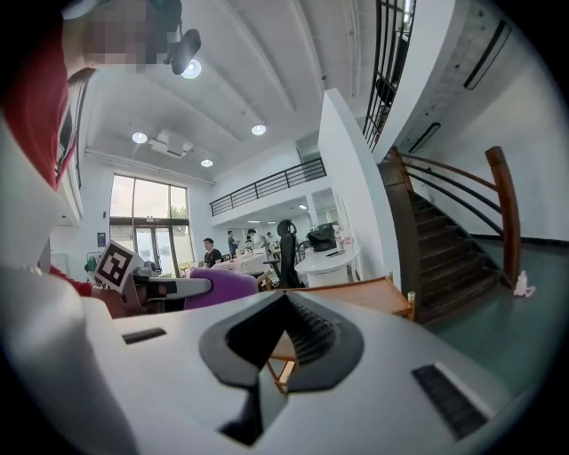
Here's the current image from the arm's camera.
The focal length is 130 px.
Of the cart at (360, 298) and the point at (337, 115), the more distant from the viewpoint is the point at (337, 115).
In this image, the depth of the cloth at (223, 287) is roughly 0.21 m.
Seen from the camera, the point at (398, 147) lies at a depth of 2.11 m.
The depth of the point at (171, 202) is 4.61 m.
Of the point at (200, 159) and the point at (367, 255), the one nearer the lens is the point at (367, 255).
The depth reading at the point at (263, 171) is 5.31 m.
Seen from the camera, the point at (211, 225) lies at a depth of 6.05 m.
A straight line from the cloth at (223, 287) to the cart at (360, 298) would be 0.52 m long.
